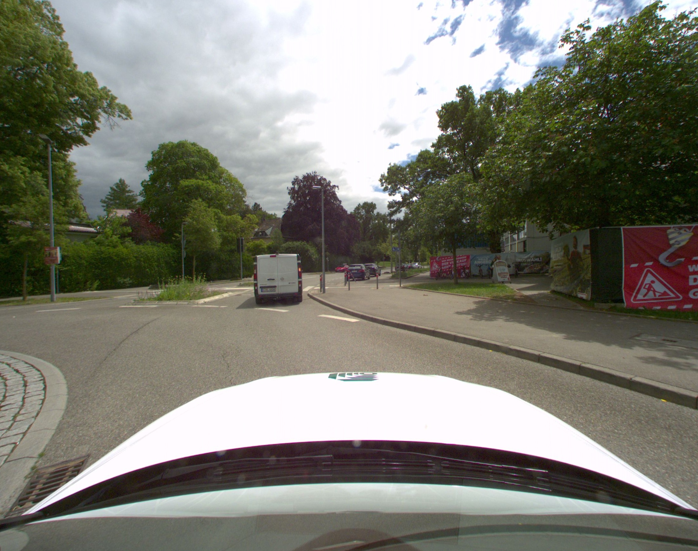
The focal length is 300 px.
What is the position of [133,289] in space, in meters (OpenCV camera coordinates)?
(-17.11, 1.10, 23.76)

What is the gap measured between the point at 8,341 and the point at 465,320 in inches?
402

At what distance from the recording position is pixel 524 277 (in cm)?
2249

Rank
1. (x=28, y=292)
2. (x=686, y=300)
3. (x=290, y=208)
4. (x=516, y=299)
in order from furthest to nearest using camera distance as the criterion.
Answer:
(x=290, y=208), (x=28, y=292), (x=516, y=299), (x=686, y=300)

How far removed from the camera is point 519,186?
26.9ft

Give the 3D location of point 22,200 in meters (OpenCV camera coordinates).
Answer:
(-19.22, -4.37, 17.34)

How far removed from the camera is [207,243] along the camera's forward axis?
26924 millimetres

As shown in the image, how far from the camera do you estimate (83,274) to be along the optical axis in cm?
2176

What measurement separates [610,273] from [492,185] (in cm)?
404

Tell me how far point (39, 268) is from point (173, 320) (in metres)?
18.6

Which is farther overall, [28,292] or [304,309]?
[28,292]

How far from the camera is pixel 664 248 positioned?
6.92 metres

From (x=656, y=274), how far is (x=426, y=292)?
6.93m

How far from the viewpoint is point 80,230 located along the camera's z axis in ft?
85.1

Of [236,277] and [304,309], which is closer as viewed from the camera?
[304,309]

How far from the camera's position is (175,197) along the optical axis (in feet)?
99.2

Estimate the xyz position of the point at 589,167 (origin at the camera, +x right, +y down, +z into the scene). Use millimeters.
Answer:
(5251, -2333, 6422)

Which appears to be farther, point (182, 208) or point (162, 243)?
point (182, 208)

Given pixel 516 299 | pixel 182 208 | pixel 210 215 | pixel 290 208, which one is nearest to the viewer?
pixel 516 299

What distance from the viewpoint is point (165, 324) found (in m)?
8.21

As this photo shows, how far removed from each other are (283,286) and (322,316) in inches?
123

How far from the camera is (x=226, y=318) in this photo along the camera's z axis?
8.76 m

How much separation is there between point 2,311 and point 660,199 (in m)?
24.5
